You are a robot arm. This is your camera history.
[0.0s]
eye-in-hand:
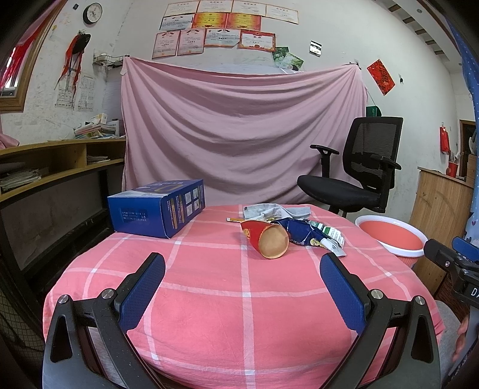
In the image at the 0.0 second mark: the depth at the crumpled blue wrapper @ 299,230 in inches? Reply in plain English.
Its depth is about 11.9 inches.

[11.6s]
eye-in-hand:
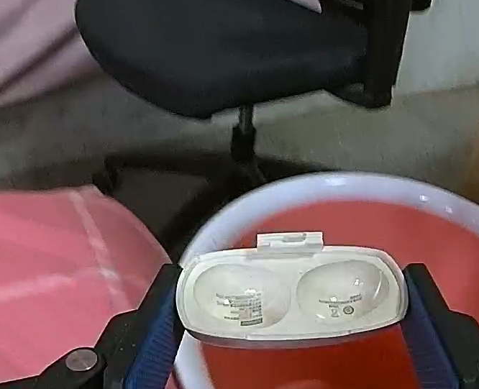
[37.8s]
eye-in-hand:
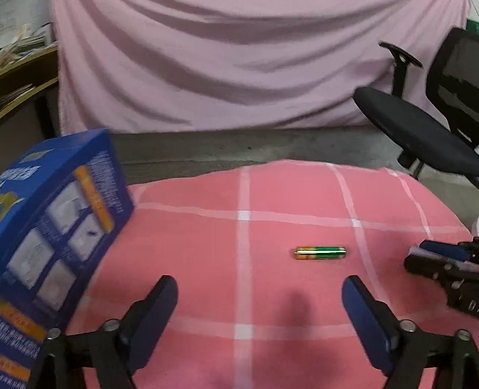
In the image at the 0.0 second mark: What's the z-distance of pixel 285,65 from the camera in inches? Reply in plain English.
I'd say 42.1 inches.

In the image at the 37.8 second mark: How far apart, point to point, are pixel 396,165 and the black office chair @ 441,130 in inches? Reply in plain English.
roughly 28.1 inches

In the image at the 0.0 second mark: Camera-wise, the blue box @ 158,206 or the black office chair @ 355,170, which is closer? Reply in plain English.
The blue box is nearer the lens.

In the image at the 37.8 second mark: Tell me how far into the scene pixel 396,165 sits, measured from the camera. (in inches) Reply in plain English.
Around 43.9 inches.

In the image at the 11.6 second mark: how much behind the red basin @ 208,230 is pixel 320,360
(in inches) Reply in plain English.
About 7.1 inches further away.

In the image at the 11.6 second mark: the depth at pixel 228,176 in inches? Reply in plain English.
Close to 33.5 inches.

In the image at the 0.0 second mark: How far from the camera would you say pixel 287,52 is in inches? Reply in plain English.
Estimated at 40.7 inches.

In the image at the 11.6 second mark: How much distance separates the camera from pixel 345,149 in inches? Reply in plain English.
52.3 inches, roughly.

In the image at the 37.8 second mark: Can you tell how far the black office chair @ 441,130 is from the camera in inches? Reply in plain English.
Roughly 18.7 inches from the viewpoint.

